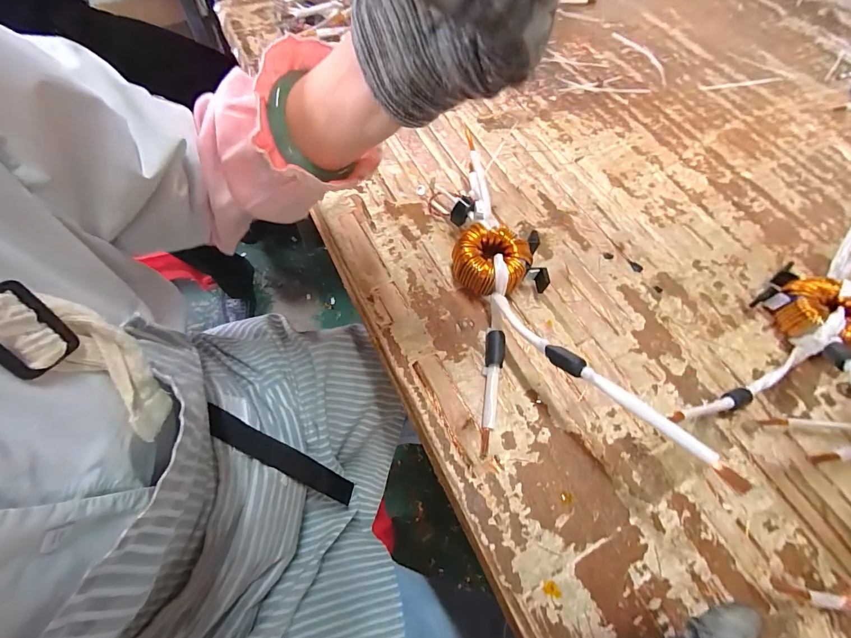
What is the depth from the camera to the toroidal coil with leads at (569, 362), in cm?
32.1
